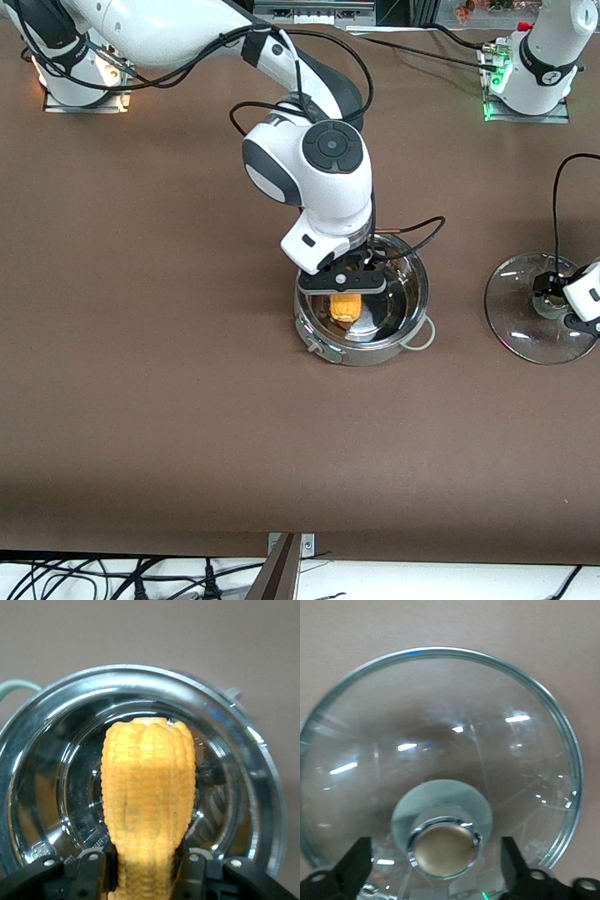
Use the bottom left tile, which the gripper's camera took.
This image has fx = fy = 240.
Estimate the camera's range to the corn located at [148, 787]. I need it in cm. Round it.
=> About 12 centimeters.
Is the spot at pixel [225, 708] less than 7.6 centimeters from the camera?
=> No
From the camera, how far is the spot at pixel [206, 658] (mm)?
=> The spot at pixel [206, 658] sits about 299 millimeters away.
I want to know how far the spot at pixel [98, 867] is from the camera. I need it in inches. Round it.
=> I'd estimate 4 inches.
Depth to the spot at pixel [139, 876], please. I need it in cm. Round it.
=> Estimated at 12 centimeters.
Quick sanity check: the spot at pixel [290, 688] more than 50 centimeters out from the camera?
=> No
